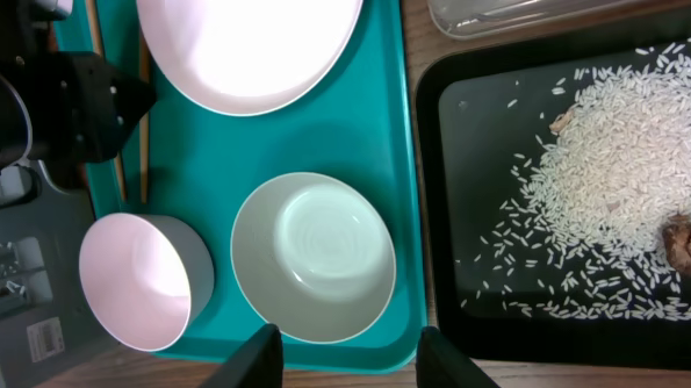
Query: How much farther forward along the tool axis is the bowl @ [145, 259] than the fingertips, in m? Roughly is fine.
Result: Approx. 0.22 meters.
Query: How far back from the lens is the black tray @ [468, 151], in m? Roughly is fine.
Result: Approx. 0.25 meters.
Query: If the gripper were to line up with the bowl @ [145, 259], would it shift left or right?
Result: Left.
Query: Is the teal tray @ [339, 135] at a distance of less than 0.43 meters from the tips of the gripper fingers?
Result: Yes.
Query: Where is the black tray @ [468, 151] left-right relative to the gripper fingers, and how far, in m? Roughly is fine.
Result: Right 0.08 meters.
